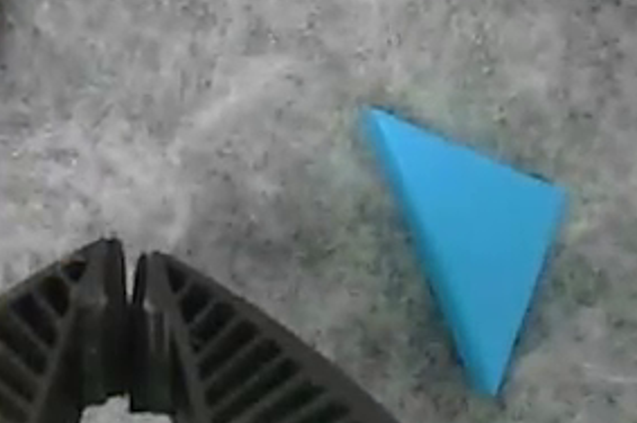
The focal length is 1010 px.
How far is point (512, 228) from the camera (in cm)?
16.0
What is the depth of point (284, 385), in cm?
10.4
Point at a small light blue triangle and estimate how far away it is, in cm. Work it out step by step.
Position in the image: (473, 232)
Opposite edges: (417, 258), (564, 196)
Span in the image = sqrt((564 - 417)**2 + (258 - 196)**2) = 160 px
Physical span ~ 2.5 cm
Depth = focal length * physical span / span in the image = 1010 * 2.5 / 160 = 15.8 cm
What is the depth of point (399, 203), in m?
0.164
